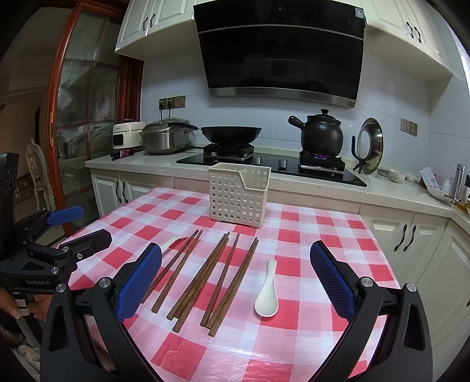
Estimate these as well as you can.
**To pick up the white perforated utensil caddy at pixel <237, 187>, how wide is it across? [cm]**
Just about 14.8 centimetres.

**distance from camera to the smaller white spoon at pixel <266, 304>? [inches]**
Close to 9.2 inches.

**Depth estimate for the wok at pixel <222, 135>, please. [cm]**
I'd estimate 80.8 centimetres.

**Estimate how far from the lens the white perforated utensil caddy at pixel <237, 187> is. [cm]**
The camera is 44.2 centimetres from the white perforated utensil caddy at pixel <237, 187>.

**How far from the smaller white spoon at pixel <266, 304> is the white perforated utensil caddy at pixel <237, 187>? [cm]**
Around 27.9 centimetres.

